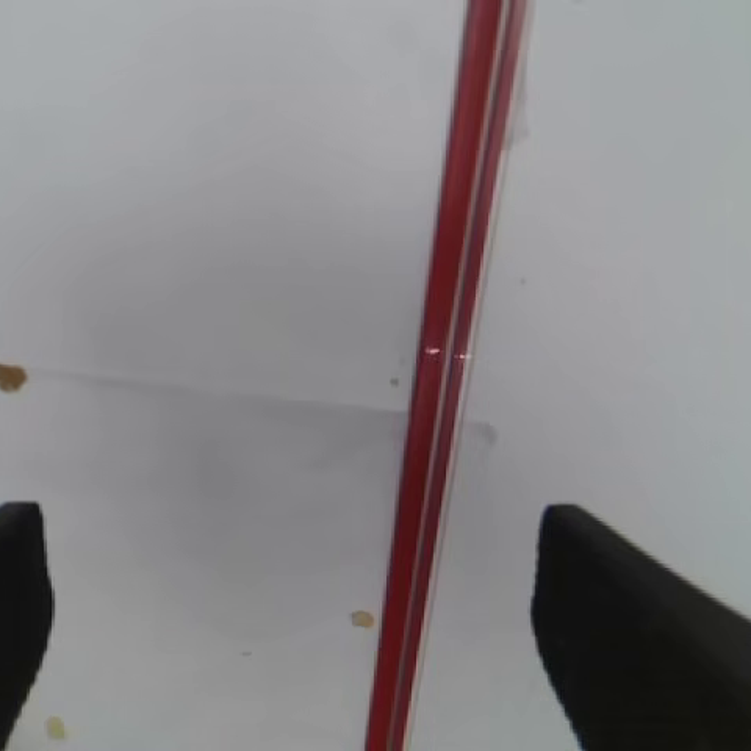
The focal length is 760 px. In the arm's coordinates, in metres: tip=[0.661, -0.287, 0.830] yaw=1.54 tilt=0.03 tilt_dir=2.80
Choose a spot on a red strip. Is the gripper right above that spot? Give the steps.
Red strip: at (446, 360)
Where the gripper would land: (289, 412)
Gap right in the image: about 0.036 m
Gap up in the image: about 0.012 m
Image right, in the arm's axes = (cos(yaw), sin(yaw)) = (cos(1.54), sin(1.54)) = (0.031, 1.000)
Image up, in the arm's axes = (-sin(yaw), cos(yaw)) = (-1.000, 0.031)
Move = gap right * image right + gap up * image up = 0.036 * (0.031, 1.000) + 0.012 * (-1.000, 0.031) = (-0.011, 0.036) m
Goal = tip + move = (0.661, -0.287) + (-0.011, 0.036) = (0.650, -0.251) m
Distance to move = sqrt((-0.011)^2 + 0.036^2) = 0.038 m
Lined up (within 0.02 m)? 0.038 >= 0.02, so no
